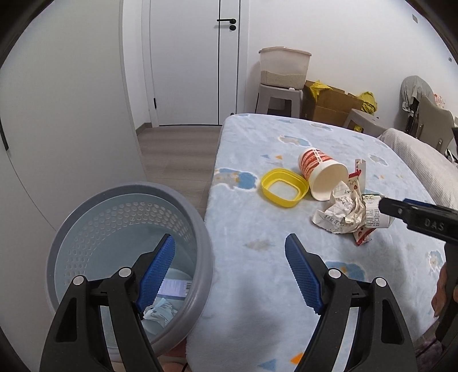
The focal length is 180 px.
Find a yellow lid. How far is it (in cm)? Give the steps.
Location: (282, 174)
Endpoints: (264, 175), (302, 197)
Apparent size = √((302 − 264)² + (197 − 175)²) = 44 px
Physical size ≈ 7.1 cm
Depth = focal length × physical size / apparent size = 180 × 7.1 / 44 = 29.0 cm
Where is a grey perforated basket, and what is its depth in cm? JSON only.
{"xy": [121, 224], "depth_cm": 29.1}
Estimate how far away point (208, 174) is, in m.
1.056
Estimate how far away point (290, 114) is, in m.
1.069
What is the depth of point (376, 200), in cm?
20.0
